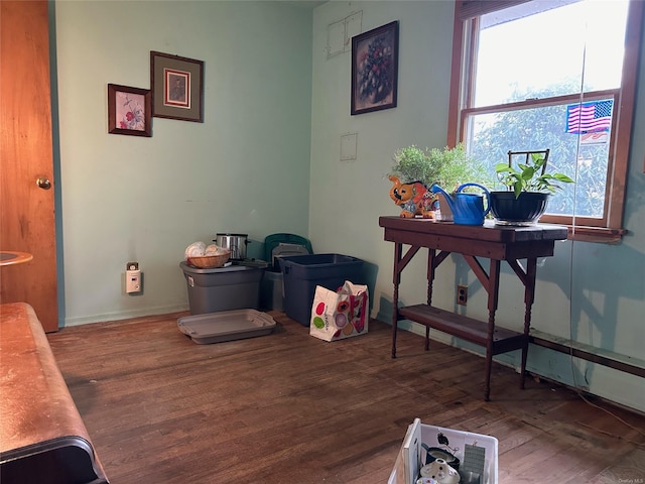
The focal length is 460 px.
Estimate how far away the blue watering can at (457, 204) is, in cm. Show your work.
Edge pixels: (431, 191), (489, 192)
True size ≈ 27.0 cm
Size in the image = √((489 - 431)² + (192 - 191)²) = 58 px
Distance from the camera = focal length · true size / size in the image = 460 · 27.0 / 58 = 214.1 cm
